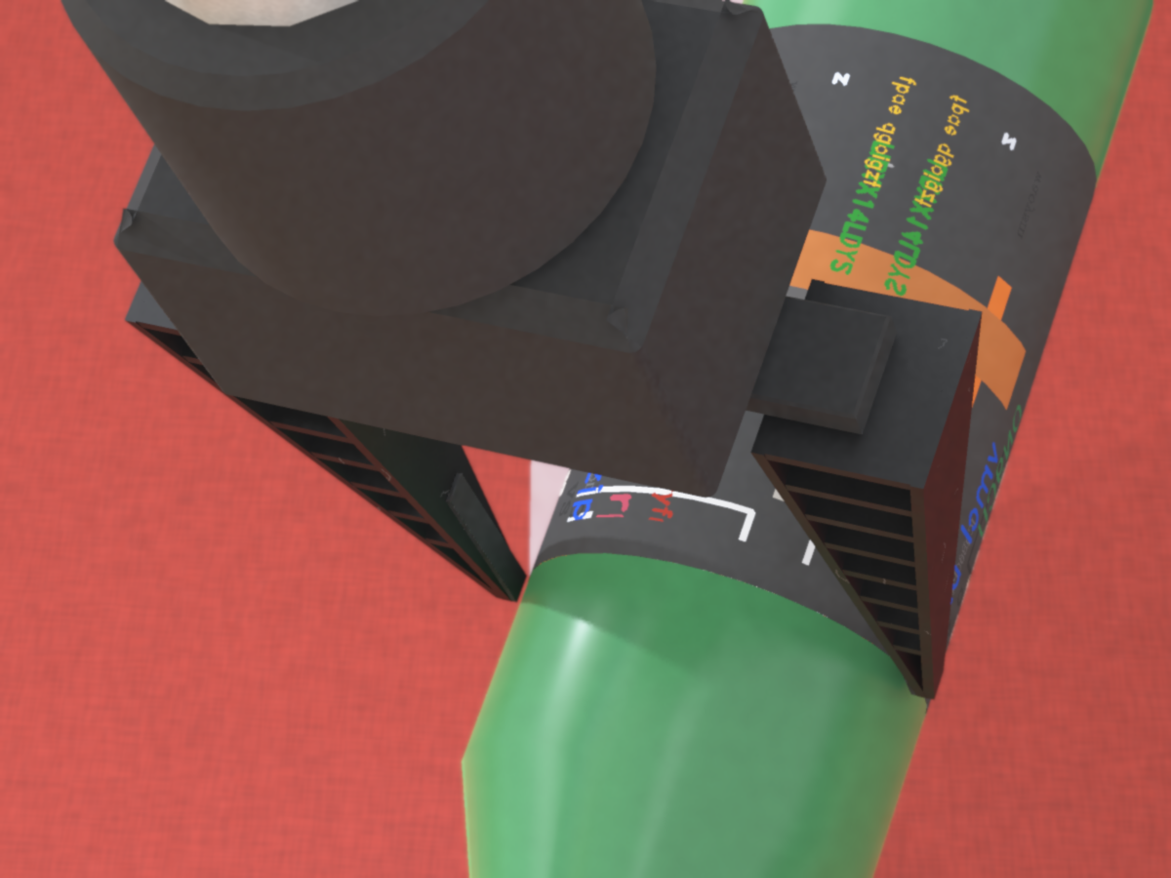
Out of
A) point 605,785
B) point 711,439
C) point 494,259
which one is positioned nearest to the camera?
point 494,259

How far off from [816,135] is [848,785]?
119 mm

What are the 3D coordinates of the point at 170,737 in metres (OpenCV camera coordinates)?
(-0.203, 0.146, 1.804)

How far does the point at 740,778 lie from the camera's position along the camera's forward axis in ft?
2.04

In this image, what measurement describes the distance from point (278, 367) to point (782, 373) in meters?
0.07

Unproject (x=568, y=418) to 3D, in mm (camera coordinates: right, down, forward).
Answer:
(-2, -3, 512)

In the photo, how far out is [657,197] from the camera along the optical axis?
0.49m

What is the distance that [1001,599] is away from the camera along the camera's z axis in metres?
1.88

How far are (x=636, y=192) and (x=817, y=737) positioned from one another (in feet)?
0.55

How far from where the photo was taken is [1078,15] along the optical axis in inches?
26.97

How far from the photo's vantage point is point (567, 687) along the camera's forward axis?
0.63 m

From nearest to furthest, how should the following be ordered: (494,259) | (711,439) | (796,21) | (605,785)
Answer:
(494,259), (711,439), (605,785), (796,21)

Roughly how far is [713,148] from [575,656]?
0.16m

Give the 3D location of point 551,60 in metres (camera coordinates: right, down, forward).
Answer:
(-0.004, -0.047, 0.458)

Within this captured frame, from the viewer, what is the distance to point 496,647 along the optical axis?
72.80 inches

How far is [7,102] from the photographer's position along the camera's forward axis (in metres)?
2.13

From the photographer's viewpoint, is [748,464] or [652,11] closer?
[652,11]

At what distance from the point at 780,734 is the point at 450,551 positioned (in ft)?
0.23

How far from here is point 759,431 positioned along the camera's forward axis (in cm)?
53.7

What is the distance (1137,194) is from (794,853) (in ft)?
4.96

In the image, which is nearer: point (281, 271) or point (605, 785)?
point (281, 271)

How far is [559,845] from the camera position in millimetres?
626
